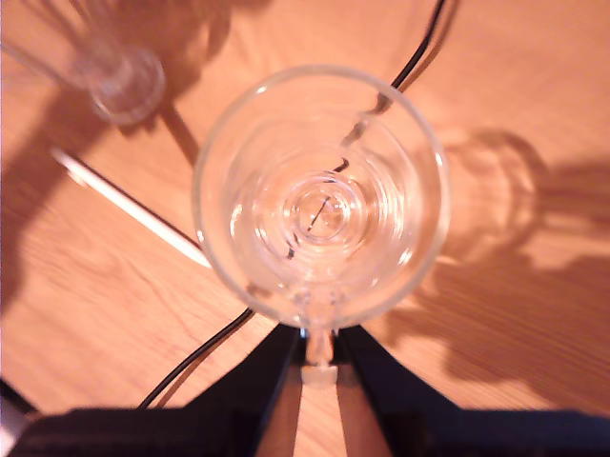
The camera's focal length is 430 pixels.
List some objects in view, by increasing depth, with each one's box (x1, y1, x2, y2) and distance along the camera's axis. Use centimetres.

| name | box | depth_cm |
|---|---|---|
| black cable | [392, 0, 445, 89] | 24.5 |
| black cable | [138, 308, 254, 409] | 25.8 |
| white pen | [51, 148, 211, 268] | 29.5 |
| clear drinking glass | [1, 0, 165, 124] | 31.2 |

